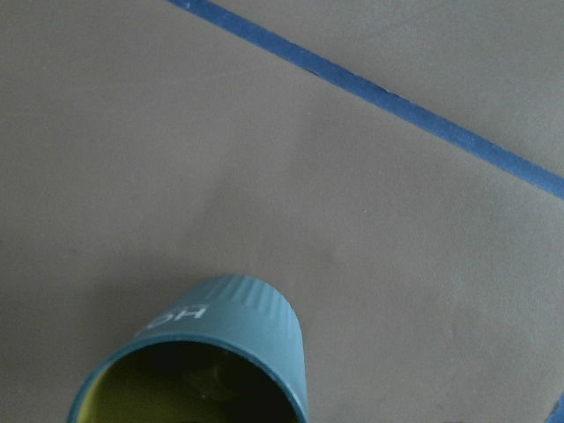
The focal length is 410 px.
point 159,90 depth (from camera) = 225 millimetres
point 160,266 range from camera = 231 millimetres
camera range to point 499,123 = 220 millimetres
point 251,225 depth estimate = 228 millimetres
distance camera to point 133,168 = 228 millimetres
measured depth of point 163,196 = 229 millimetres
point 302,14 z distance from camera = 220 millimetres
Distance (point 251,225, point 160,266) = 57 millimetres
